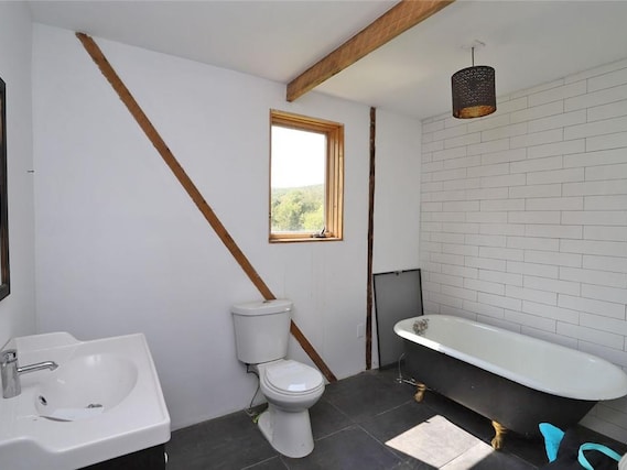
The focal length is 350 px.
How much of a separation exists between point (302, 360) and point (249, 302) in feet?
2.37

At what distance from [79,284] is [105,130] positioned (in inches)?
35.6

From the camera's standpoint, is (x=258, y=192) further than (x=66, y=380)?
Yes

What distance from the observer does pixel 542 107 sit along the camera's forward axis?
257cm

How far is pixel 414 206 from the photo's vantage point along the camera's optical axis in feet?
11.5

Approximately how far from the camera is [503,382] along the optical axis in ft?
6.72

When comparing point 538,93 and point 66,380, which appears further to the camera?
point 538,93

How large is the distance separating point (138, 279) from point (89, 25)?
1.44 m

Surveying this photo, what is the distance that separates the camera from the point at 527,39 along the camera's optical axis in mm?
1960

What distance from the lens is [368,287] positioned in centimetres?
322

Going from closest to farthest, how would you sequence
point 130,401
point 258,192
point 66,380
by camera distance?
point 130,401 → point 66,380 → point 258,192

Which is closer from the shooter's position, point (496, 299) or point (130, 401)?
point (130, 401)

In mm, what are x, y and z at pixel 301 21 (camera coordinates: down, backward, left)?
(-1124, -1829, 62)

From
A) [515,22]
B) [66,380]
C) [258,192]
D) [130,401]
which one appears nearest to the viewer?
[130,401]

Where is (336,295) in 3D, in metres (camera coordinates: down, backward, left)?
(0.53, -3.03, -0.21)

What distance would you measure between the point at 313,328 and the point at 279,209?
1.03 metres

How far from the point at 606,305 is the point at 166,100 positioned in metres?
3.18

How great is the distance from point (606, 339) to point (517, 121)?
170 centimetres

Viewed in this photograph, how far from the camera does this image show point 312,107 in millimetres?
2817

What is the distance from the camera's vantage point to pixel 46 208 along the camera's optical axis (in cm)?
193

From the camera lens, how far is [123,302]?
2.14 metres

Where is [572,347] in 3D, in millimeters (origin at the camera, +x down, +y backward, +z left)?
(800, -2430, -1846)

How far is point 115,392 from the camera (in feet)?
4.52
